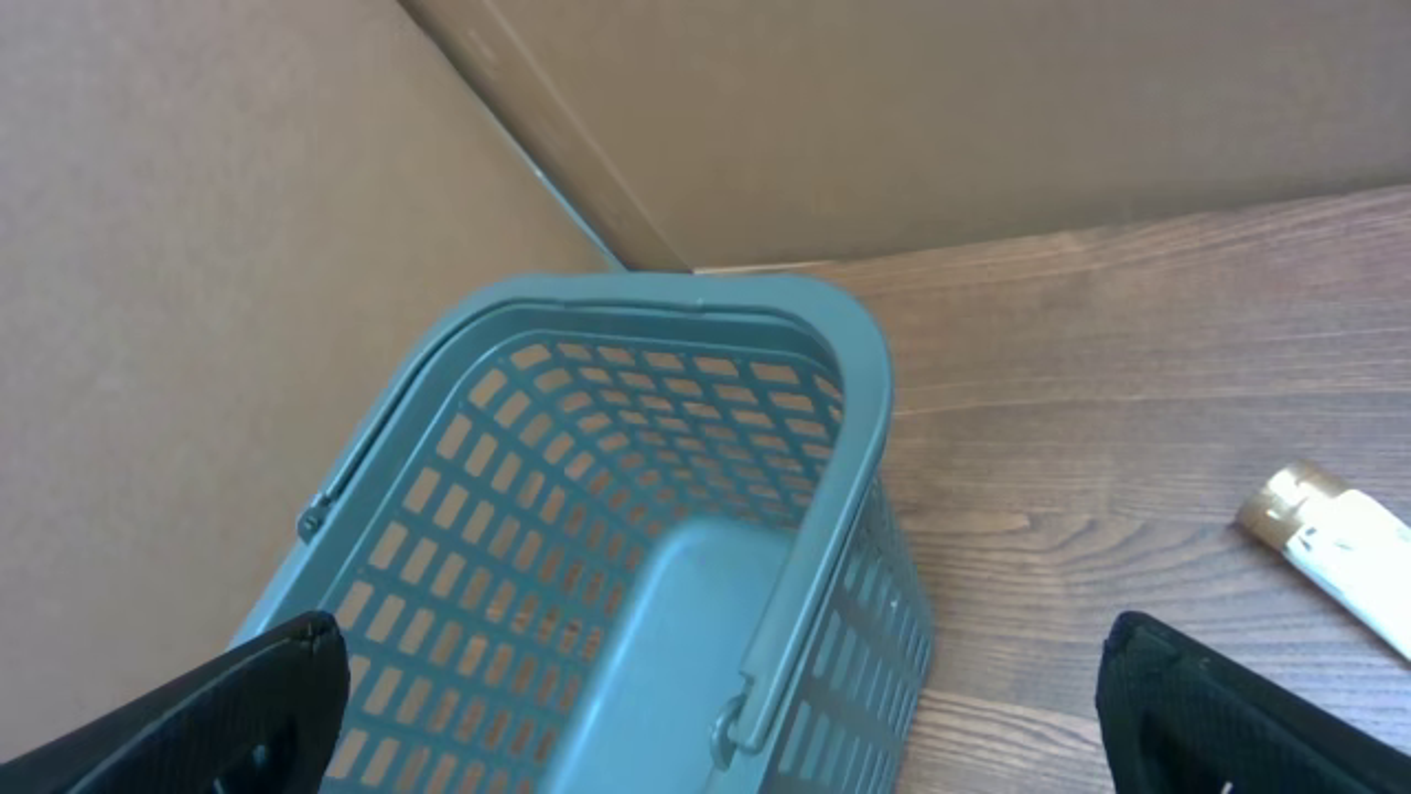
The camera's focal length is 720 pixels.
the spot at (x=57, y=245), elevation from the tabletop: 41.3 centimetres
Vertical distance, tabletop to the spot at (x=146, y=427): 31.4 centimetres
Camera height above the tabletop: 48.1 centimetres
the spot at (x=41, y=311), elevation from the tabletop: 39.7 centimetres
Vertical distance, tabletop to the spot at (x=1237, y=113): 7.6 centimetres
